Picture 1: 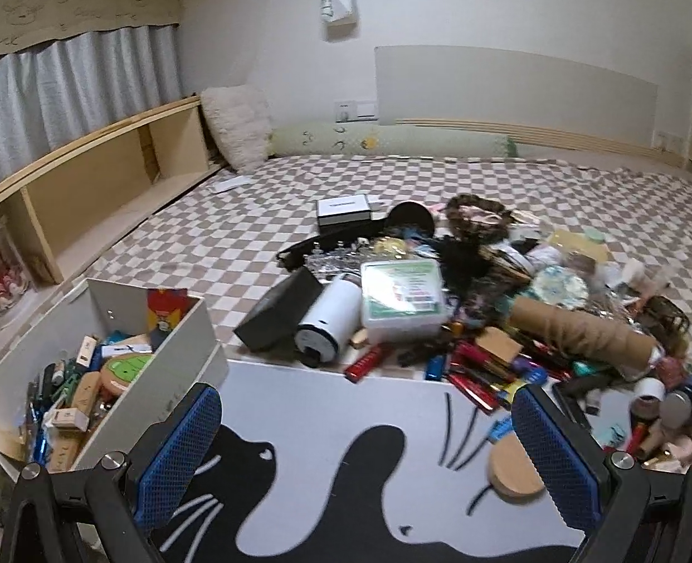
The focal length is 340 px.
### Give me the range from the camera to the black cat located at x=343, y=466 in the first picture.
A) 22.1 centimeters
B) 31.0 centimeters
B)

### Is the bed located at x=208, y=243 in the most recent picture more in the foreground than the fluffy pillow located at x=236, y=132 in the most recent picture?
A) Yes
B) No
A)

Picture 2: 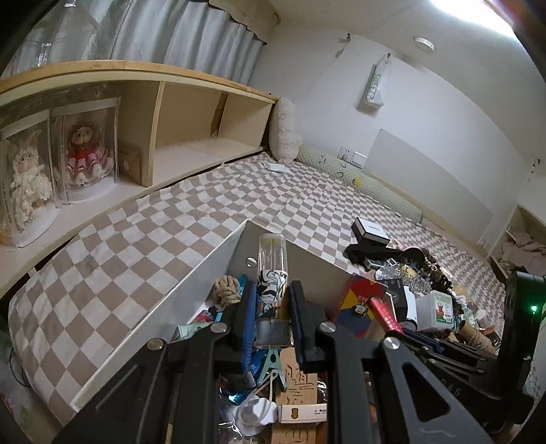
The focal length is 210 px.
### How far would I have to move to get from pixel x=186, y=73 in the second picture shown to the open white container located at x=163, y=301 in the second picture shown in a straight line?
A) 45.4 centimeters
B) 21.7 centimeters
A)

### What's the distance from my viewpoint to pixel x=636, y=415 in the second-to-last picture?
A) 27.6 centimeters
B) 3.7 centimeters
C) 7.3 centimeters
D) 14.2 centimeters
A)

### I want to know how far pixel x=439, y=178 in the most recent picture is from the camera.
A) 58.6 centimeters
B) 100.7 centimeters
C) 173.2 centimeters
B)

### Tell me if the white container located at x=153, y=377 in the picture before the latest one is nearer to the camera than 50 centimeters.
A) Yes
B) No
A)

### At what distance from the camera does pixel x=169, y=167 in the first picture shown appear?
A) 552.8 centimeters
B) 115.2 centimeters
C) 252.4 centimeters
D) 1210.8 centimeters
B)

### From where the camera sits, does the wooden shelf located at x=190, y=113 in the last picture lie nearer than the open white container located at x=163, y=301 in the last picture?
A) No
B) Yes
A)

